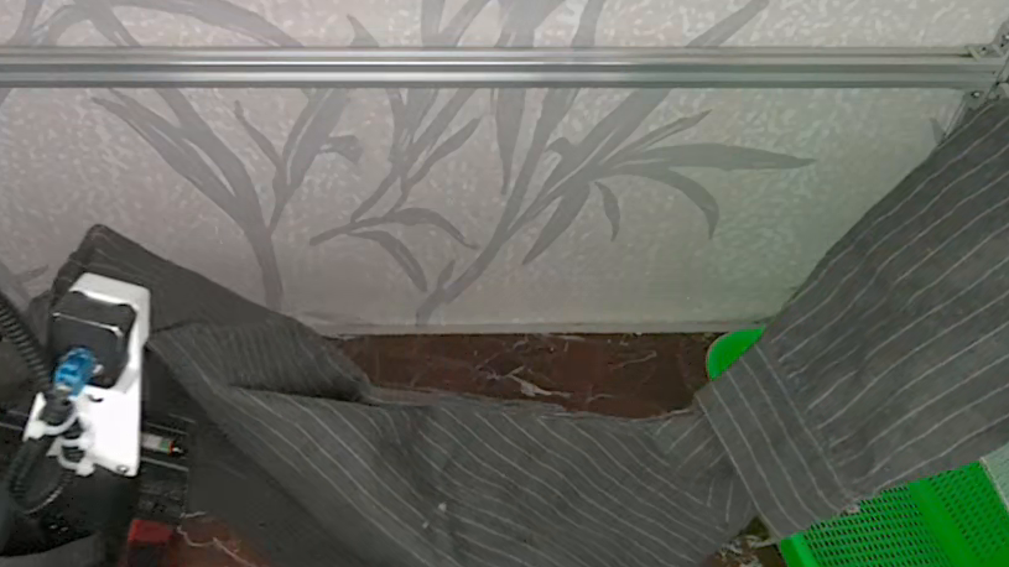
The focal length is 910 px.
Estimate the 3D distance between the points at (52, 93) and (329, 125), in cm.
30.9
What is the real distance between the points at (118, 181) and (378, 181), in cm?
31.6
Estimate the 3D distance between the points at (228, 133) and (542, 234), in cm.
41.3
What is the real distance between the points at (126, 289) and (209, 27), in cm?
65.6
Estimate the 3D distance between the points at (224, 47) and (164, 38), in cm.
6.4
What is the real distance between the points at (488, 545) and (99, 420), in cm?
30.8
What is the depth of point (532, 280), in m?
1.232
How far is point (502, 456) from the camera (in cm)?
61.3
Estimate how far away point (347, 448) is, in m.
0.553
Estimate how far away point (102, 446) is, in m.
0.430
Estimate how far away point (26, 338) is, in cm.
36.1
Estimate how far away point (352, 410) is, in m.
0.555
